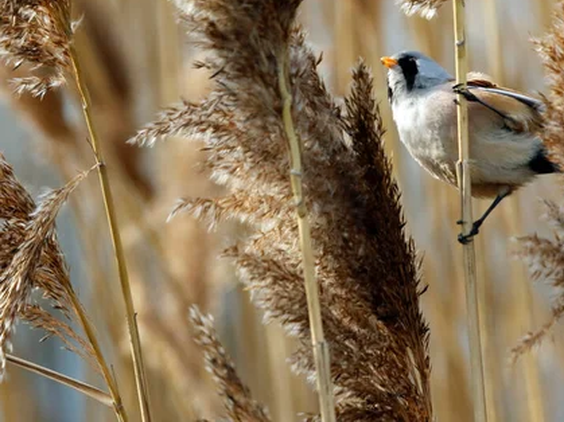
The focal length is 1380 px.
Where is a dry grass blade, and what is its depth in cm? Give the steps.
Position in the image: (63, 381)
Endpoints: (7, 355), (113, 402)
Span in the image = sqrt((113 - 7)^2 + (402 - 355)^2) = 116 px
Physical span ≈ 4.5 cm
Distance from the camera = focal length * physical span / span in the image = 1380 * 4.5 / 116 = 53.5 cm
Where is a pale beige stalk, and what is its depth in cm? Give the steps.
Position in the image: (116, 243)
Endpoints: (63, 18), (148, 421)
Span in the image = sqrt((148 - 63)^2 + (421 - 18)^2) = 412 px
Physical span ≈ 16.0 cm
Distance from the camera = focal length * physical span / span in the image = 1380 * 16.0 / 412 = 53.6 cm
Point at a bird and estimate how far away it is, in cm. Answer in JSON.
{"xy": [494, 137], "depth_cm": 70.3}
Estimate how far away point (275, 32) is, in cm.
50.8
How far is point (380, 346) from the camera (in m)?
0.557
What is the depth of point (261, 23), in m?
0.506
